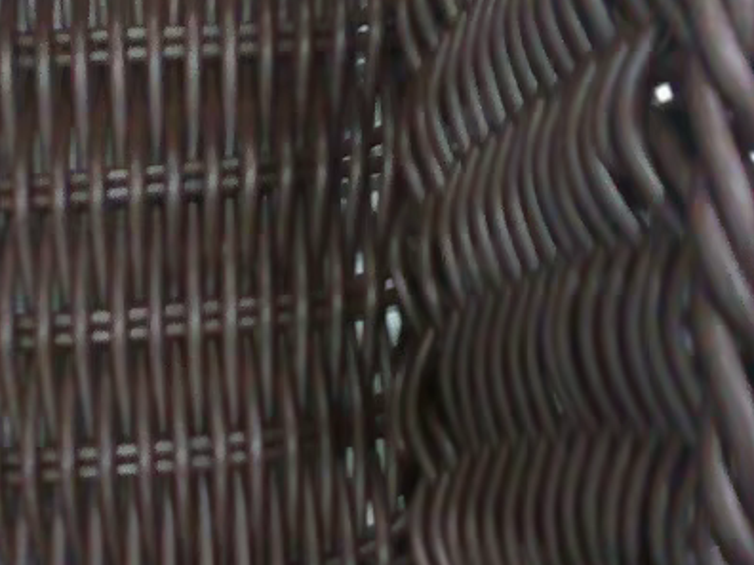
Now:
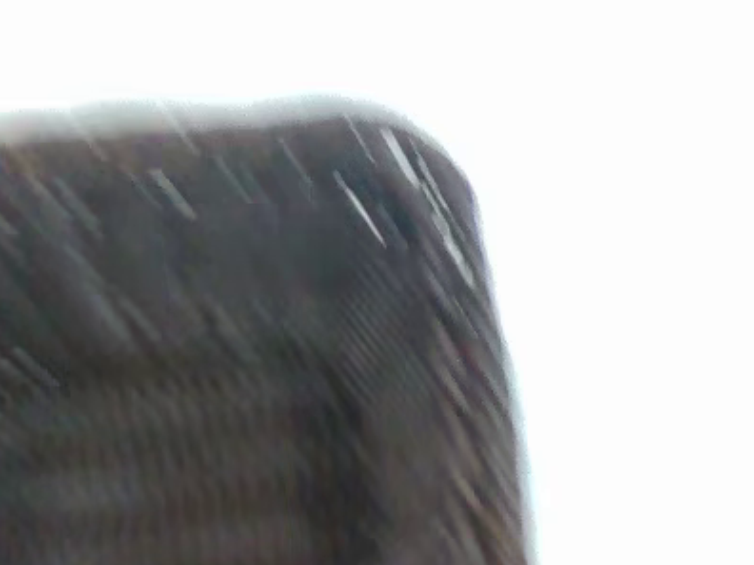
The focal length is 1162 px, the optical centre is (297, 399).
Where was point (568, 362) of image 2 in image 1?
out of view
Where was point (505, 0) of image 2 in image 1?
out of view
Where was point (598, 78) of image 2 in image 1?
out of view
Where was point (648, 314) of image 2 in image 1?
out of view
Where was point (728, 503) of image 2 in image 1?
out of view
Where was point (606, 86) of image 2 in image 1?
out of view
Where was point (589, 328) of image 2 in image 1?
out of view
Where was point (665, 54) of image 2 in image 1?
out of view
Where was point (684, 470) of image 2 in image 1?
out of view
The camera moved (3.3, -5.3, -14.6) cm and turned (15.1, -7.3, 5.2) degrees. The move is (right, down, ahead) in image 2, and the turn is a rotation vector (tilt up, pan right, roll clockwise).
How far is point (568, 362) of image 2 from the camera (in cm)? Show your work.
Same point in image 1: out of view, so can't triangulate
Estimated depth ≈ 39.2 cm
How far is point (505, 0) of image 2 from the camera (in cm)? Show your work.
Same point in image 1: out of view, so can't triangulate
Estimated depth ≈ 45.4 cm
